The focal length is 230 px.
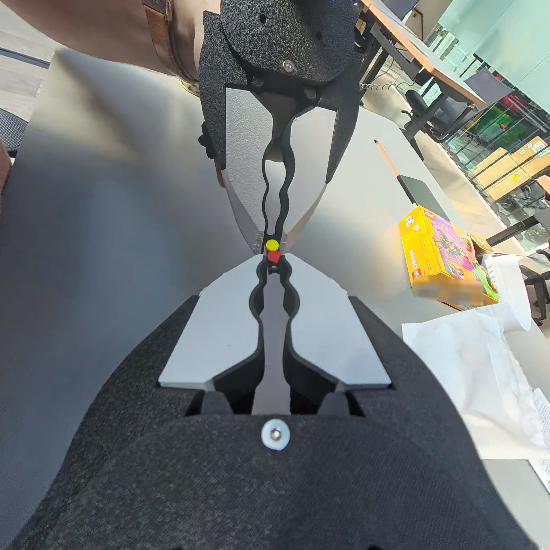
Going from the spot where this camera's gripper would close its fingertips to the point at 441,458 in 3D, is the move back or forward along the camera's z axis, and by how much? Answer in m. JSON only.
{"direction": "back", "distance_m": 0.094}

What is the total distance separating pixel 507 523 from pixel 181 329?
0.09 meters

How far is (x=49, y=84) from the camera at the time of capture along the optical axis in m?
0.25

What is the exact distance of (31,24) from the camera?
21.5 cm

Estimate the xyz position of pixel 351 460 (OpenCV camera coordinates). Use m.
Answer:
(0.015, 0.037, 0.046)

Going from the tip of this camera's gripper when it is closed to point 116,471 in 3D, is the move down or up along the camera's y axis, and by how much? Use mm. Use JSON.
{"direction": "down", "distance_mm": 47}

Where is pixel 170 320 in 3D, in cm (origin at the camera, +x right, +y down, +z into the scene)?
(-3.7, 1.6, 8.2)

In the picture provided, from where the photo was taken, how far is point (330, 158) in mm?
141

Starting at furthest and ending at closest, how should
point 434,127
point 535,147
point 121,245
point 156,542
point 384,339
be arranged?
point 535,147 > point 434,127 > point 121,245 > point 384,339 > point 156,542

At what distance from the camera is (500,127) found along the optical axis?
3182 mm

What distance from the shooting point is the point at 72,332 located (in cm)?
15.9

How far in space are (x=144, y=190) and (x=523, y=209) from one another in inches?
192.04

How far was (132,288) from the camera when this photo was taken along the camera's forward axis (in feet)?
0.61

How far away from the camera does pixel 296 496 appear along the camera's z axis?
0.04 meters

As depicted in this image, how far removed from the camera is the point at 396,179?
0.51m

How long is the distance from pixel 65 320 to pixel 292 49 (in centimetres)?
21.9

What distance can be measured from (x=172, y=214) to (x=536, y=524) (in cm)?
48.3

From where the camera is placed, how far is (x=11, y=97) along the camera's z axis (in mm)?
1051

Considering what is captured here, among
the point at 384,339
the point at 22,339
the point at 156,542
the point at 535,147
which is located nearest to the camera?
the point at 156,542

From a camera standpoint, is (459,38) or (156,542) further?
(459,38)

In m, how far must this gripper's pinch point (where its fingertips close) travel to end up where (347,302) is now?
0.06

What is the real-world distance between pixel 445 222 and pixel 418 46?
2.56 m

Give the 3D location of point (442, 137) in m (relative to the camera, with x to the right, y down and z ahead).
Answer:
(1.738, -1.434, 2.399)

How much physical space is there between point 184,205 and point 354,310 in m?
0.22

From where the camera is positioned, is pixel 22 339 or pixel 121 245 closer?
pixel 22 339

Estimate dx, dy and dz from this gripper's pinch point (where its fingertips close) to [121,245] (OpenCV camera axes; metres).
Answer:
(-0.132, -0.015, 0.057)

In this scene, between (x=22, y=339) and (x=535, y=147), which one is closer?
(x=22, y=339)
